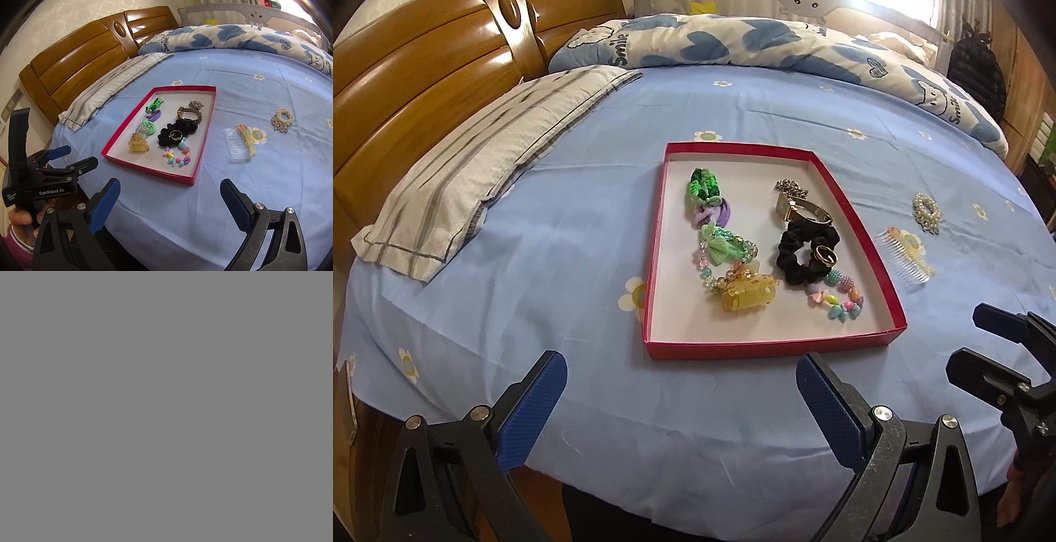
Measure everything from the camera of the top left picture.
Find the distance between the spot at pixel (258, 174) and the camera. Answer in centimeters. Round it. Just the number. 17
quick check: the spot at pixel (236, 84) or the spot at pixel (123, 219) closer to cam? spot at pixel (123, 219)
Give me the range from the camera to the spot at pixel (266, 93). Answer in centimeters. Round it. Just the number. 28
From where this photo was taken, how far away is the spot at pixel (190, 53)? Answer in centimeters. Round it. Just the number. 67
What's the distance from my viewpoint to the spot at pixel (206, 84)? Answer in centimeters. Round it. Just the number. 39
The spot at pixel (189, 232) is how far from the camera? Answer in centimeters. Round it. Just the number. 15
